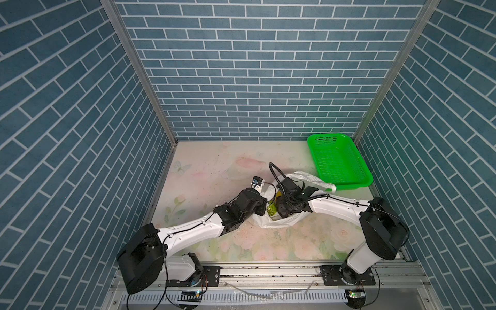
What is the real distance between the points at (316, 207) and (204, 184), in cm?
63.2
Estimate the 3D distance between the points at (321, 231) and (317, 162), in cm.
34.6
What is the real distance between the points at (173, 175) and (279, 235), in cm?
66.1
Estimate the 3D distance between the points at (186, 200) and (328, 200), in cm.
70.5
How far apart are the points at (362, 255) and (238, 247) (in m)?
0.48
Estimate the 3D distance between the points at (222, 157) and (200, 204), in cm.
32.4
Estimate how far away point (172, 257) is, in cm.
56.6
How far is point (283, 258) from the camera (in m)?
0.80
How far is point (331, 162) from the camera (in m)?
1.13
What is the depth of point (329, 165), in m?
1.12
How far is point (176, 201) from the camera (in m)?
0.97
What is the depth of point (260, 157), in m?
1.17
